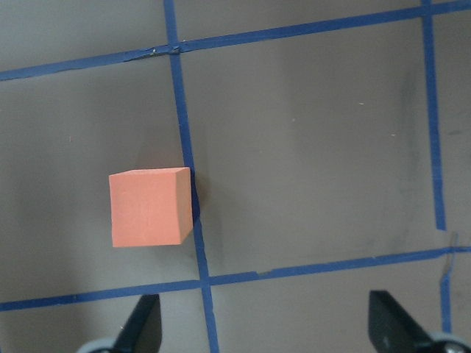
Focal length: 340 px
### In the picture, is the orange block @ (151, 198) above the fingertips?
Yes.

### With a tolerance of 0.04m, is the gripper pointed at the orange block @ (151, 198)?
No.

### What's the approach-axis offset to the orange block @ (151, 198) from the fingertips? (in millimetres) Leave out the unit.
127

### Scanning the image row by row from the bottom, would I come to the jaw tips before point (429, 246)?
Yes.

